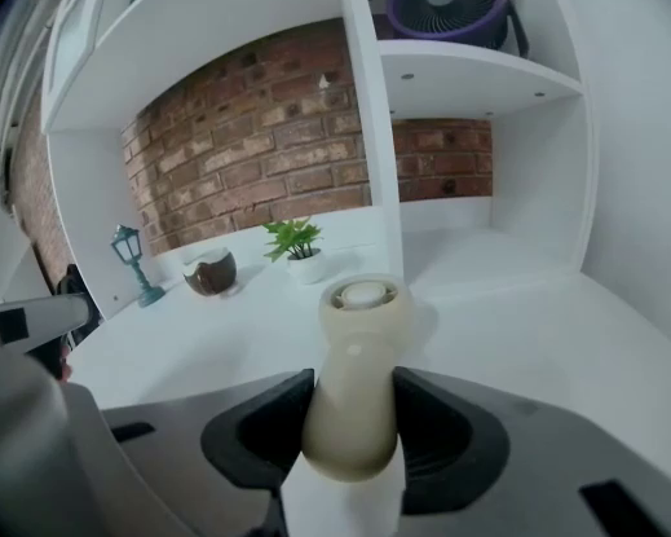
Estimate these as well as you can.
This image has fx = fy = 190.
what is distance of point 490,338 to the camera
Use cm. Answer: The distance from the camera to point 490,338 is 14.2 cm.
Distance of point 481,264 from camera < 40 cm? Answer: yes
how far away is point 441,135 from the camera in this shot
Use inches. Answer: From where the picture was taken, point 441,135 is about 15.2 in away.
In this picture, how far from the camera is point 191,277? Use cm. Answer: Point 191,277 is at a depth of 30.8 cm.
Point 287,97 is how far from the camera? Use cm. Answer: In camera coordinates, point 287,97 has a depth of 38.6 cm.
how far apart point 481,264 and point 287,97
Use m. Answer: Taking depth into account, point 481,264 and point 287,97 are 0.544 m apart.
